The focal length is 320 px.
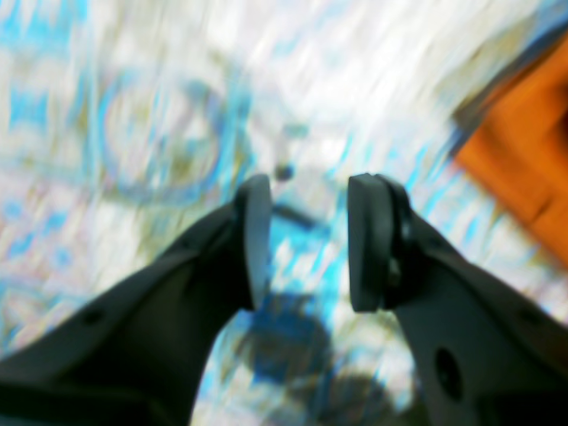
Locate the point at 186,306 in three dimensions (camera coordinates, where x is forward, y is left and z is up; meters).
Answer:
(0.079, 0.023, -0.022)

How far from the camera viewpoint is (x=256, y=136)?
0.705 ft

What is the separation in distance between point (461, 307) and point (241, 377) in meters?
0.242

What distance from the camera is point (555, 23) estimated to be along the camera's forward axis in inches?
6.80

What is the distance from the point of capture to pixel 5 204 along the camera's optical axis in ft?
0.811

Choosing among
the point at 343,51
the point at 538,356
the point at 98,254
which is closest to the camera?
the point at 538,356

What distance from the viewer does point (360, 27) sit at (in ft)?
0.625

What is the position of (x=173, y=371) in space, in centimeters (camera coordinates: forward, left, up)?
(7.4, 2.4, -3.5)

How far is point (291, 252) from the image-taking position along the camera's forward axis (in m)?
0.231

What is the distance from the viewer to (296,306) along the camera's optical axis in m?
0.242

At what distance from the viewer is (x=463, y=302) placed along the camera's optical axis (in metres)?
0.064

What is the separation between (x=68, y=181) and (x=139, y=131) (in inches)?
2.49

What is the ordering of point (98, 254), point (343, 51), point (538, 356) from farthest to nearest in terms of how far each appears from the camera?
point (98, 254)
point (343, 51)
point (538, 356)

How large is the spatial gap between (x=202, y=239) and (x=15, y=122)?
220mm

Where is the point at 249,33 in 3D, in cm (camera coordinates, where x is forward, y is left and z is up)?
(20.1, 2.0, 11.0)

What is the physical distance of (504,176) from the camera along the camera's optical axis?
194mm

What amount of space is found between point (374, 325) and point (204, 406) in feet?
0.533

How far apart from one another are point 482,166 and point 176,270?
198mm

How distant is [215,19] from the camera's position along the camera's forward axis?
202mm

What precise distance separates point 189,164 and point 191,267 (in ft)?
0.512

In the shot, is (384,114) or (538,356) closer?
(538,356)

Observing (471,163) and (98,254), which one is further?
(98,254)
